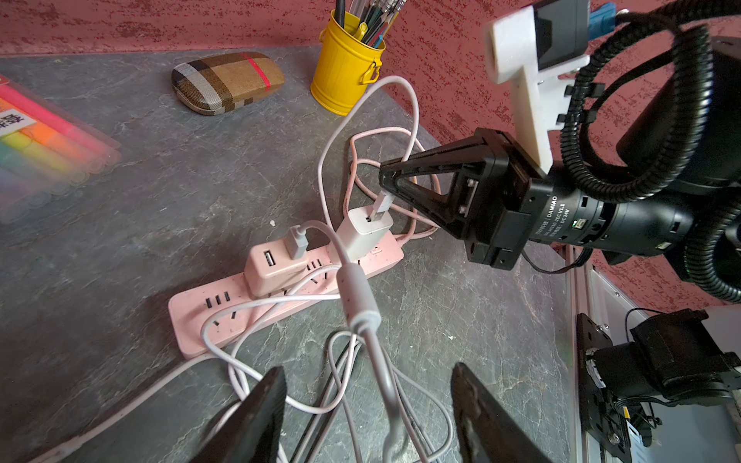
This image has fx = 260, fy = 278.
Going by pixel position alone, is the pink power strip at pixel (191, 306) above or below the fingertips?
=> The pink power strip at pixel (191, 306) appears above the fingertips in the frame.
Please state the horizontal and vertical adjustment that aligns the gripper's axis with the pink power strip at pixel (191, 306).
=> Go 5.1 inches to the left and 1.8 inches down.
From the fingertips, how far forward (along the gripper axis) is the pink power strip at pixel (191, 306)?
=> Still 3.3 inches.
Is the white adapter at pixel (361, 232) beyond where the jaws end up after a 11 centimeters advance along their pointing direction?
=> Yes
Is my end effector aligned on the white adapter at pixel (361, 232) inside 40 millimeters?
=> Yes
